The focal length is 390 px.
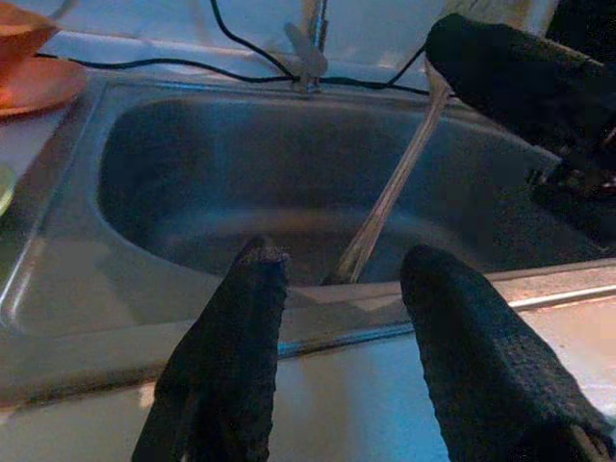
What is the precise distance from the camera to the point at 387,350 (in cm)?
13.3

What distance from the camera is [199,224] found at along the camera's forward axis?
0.46 metres

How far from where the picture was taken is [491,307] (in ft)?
0.23

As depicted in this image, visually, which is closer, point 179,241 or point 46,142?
point 46,142

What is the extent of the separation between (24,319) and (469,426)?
13.7cm

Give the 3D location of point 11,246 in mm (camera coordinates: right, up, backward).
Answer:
(-125, -6, -159)

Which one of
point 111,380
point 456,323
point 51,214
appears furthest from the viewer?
point 51,214

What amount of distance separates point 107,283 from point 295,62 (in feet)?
1.47

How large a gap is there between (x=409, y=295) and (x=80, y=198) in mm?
187

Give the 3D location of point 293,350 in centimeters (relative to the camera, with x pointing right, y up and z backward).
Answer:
(-0.6, -3.9, -12.7)

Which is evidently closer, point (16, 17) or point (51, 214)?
point (51, 214)

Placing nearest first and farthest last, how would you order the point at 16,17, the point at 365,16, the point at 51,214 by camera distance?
the point at 51,214 → the point at 16,17 → the point at 365,16

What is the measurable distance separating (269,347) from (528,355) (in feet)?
0.14

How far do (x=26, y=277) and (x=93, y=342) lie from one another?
4.9 centimetres

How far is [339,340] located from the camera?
0.13 meters

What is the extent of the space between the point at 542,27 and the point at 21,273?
0.65 m

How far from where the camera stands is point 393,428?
4.33 inches

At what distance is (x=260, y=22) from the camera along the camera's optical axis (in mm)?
482

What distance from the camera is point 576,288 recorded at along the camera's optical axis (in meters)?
0.18

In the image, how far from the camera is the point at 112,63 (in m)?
0.44

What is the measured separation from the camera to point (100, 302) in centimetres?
13.9

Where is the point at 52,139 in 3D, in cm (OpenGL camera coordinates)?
(-18.2, 6.6, -26.8)

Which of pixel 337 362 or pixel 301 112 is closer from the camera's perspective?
pixel 337 362
